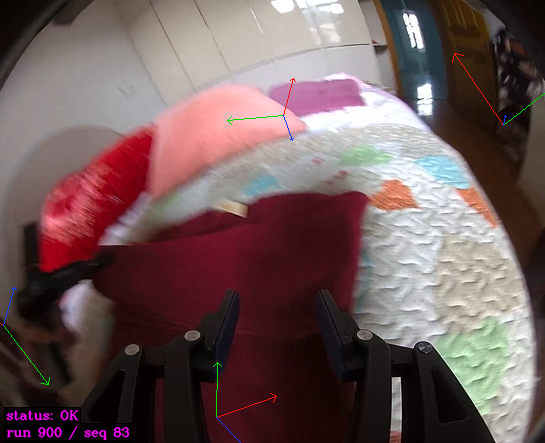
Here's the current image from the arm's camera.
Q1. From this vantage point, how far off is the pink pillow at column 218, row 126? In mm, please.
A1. 405 mm.

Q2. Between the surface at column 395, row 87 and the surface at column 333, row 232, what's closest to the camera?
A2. The surface at column 333, row 232.

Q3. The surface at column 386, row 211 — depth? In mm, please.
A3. 216 mm.

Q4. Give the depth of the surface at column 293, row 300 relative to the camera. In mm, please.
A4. 176 mm.

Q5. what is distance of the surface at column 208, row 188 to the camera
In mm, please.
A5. 402 mm.

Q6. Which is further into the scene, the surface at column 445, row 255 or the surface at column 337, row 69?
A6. The surface at column 337, row 69.

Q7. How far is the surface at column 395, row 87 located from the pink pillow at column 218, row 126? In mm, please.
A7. 2446 mm.

